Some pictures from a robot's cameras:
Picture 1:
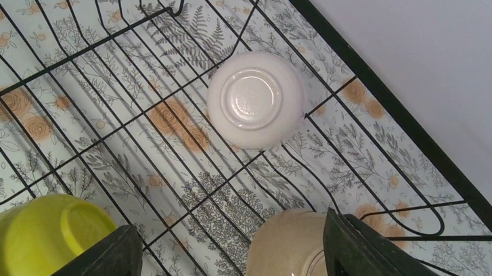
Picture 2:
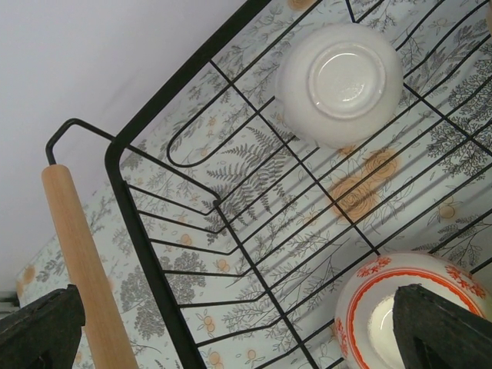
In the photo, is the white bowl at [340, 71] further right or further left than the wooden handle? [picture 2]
Right.
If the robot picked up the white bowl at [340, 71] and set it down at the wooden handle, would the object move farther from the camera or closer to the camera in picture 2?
Closer.
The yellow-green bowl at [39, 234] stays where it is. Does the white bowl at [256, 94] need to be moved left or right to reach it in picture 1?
Left.
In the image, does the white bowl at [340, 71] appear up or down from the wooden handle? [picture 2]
Up.
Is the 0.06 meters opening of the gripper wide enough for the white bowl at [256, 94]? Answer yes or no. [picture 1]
No.
